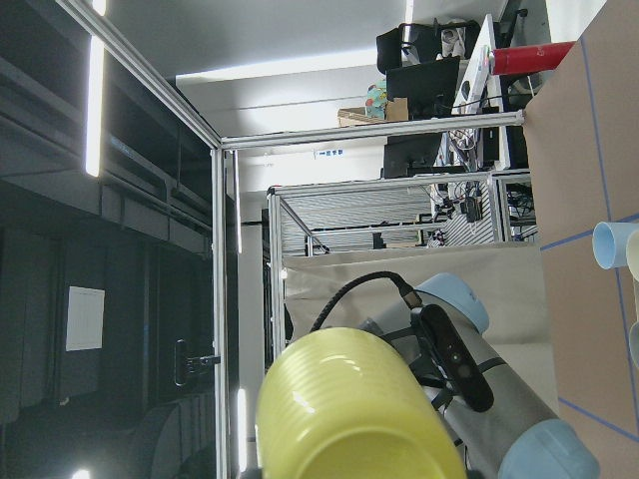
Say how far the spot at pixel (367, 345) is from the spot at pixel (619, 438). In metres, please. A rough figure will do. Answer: Around 0.93 metres.
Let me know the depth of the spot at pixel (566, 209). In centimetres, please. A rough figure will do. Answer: Around 108 centimetres.
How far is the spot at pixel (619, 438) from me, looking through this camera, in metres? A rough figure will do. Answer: Around 0.91 metres.
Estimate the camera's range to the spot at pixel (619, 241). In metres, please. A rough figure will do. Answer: Around 0.70 metres.
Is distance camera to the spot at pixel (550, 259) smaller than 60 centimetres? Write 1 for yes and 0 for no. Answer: 0
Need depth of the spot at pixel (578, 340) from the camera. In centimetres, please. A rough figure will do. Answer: Around 106 centimetres.
